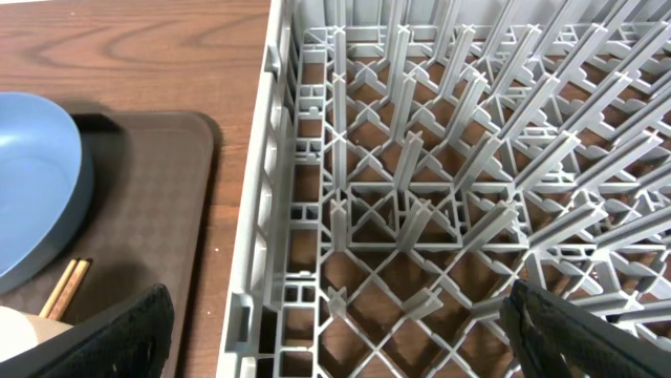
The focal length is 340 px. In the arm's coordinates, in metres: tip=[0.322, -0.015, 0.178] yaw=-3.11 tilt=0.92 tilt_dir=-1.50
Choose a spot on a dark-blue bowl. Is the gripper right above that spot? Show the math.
Dark-blue bowl: at (45, 161)
Where the gripper would land: (343, 349)
Gap right in the image: about -0.294 m
Gap up in the image: about 0.163 m
Image right, in the arm's axes = (cos(yaw), sin(yaw)) = (cos(-3.11), sin(-3.11)) = (-1.000, -0.032)
Image up, in the arm's axes = (-sin(yaw), cos(yaw)) = (0.032, -1.000)
Move = gap right * image right + gap up * image up = -0.294 * (-1.000, -0.032) + 0.163 * (0.032, -1.000) = (0.299, -0.154) m
Goal = tip + move = (0.322, -0.015) + (0.299, -0.154) = (0.621, -0.169) m
Length of the move = sqrt(0.299^2 + (-0.154)^2) = 0.336 m
Lined up (within 0.02 m)? 0.336 >= 0.02, so no
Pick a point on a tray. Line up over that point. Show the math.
Tray: at (150, 147)
Where the gripper would land: (343, 349)
Gap right in the image: about -0.194 m
Gap up in the image: about 0.181 m
Image right, in the arm's axes = (cos(yaw), sin(yaw)) = (cos(-3.11), sin(-3.11)) = (-1.000, -0.032)
Image up, in the arm's axes = (-sin(yaw), cos(yaw)) = (0.032, -1.000)
Move = gap right * image right + gap up * image up = -0.194 * (-1.000, -0.032) + 0.181 * (0.032, -1.000) = (0.200, -0.175) m
Goal = tip + move = (0.322, -0.015) + (0.200, -0.175) = (0.522, -0.190) m
Length of the move = sqrt(0.200^2 + (-0.175)^2) = 0.266 m
Lined up before the move (within 0.02 m)? 0.266 >= 0.02, so no
